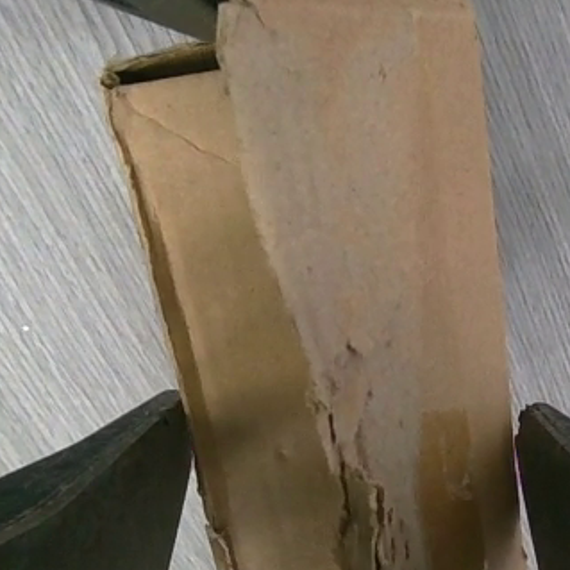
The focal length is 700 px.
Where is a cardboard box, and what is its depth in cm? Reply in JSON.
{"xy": [310, 159], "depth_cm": 9.5}
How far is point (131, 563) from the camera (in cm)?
11.2
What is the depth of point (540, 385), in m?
0.246
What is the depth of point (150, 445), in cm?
12.2
